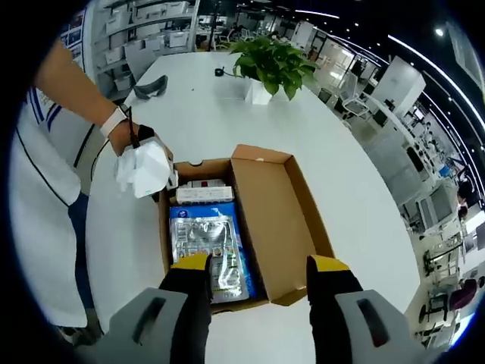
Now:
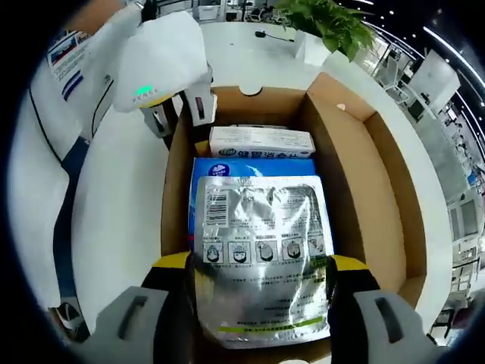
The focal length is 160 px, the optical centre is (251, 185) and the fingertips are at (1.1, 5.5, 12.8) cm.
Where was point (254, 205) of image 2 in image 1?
[198, 231]
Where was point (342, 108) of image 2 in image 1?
[261, 160]
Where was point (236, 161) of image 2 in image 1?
[191, 207]
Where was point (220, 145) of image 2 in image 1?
[182, 200]
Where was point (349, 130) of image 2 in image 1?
[265, 176]
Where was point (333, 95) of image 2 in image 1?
[250, 154]
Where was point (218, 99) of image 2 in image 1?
[178, 171]
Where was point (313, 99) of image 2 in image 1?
[233, 164]
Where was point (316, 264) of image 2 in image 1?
[229, 258]
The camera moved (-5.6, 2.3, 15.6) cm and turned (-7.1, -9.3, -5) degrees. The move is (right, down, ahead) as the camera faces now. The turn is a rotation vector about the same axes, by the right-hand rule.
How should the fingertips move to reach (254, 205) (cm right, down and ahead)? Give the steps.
Match in image 1: (198, 231)
Lens distortion: too large to triangulate
Depth by eye: about 13.7 cm
Right of the camera = (x - centre x) * depth / focal length = (254 - 251) * 13.7 / 160 = 0.3 cm
Down from the camera = (y - centre y) * depth / focal length = (205 - 185) * 13.7 / 160 = 1.7 cm
Offset = (right, down, depth) - fingertips = (0.3, 1.7, 13.7) - (1.1, 5.5, 12.8) = (-0.8, -3.8, 0.9) cm
Between the fingers? no
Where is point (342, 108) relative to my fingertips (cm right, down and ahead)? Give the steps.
Match in image 1: (261, 160)
Lens distortion: too large to triangulate
Depth by eye: about 20.7 cm
Right of the camera: about 14.8 cm
Down from the camera: about -12.6 cm
Offset = (right, down, depth) - fingertips = (14.8, -12.6, 20.7) - (1.1, 5.5, 12.8) = (13.7, -18.1, 7.9) cm
Between the fingers? no
